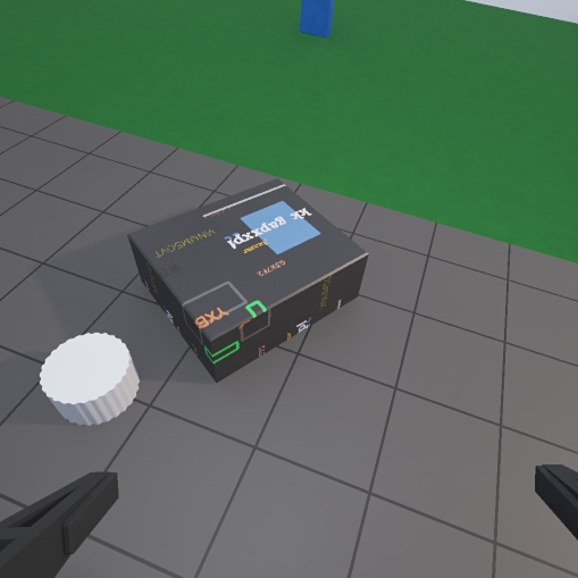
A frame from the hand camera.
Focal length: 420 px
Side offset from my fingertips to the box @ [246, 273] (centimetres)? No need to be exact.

Left: 3cm

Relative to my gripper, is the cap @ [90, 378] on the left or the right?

Left

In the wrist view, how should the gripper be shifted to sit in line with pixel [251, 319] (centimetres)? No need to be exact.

Left: 3cm and up: 2cm

